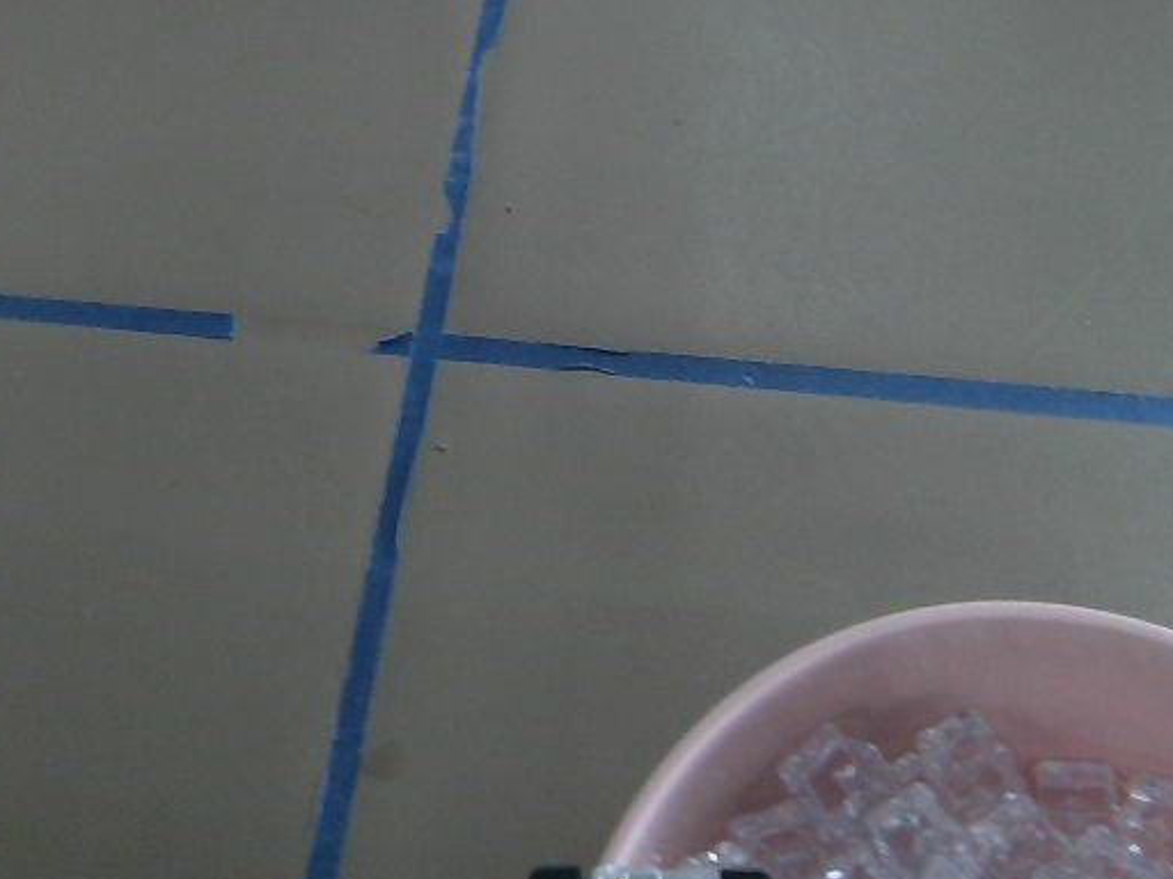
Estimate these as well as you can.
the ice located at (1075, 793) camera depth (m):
0.271
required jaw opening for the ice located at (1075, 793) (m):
0.020
